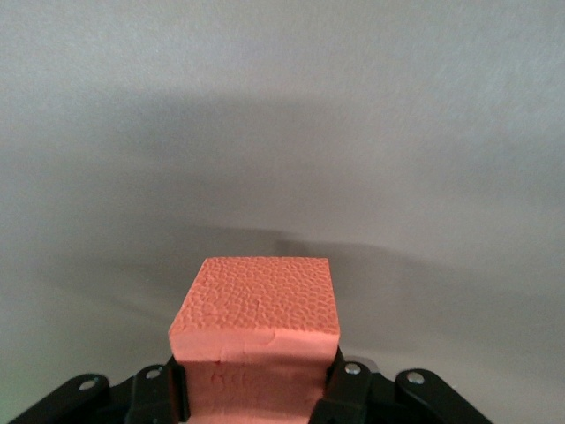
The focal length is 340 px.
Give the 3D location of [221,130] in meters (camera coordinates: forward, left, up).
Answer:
(0.207, 0.038, 0.050)

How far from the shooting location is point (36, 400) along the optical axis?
316 millimetres

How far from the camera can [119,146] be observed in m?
0.219

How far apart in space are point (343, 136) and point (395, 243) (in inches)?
2.85

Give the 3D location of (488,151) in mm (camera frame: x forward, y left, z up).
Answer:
(182, -109, 33)

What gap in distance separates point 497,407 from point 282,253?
0.180m

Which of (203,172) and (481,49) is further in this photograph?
(203,172)

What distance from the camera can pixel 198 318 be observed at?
119 mm

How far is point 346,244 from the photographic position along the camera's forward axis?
0.215 m

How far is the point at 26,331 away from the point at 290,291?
0.278 m

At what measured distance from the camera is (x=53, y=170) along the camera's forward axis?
0.234m

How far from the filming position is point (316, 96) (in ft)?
0.626

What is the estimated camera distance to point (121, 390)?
0.366 feet

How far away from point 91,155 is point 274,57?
137 millimetres

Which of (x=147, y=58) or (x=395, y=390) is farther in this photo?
(x=147, y=58)

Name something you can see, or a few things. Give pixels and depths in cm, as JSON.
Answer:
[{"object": "small matte orange foam cube", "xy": [256, 327], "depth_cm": 11.5}]

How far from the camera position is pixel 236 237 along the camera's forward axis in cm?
22.9

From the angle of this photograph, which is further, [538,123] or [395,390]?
[538,123]
